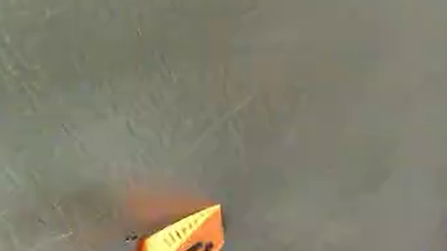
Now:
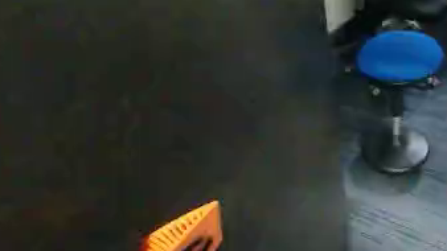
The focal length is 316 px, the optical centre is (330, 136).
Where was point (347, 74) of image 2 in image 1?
hidden
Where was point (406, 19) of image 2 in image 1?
out of view
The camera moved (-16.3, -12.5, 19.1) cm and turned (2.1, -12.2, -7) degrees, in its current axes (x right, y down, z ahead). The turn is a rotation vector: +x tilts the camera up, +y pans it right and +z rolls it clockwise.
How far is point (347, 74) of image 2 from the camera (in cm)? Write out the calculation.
In image 1: hidden, so can't triangulate
Depth by eye ≈ 217.2 cm
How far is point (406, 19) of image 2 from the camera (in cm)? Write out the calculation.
In image 1: out of view, so can't triangulate
Depth by eye ≈ 167.3 cm
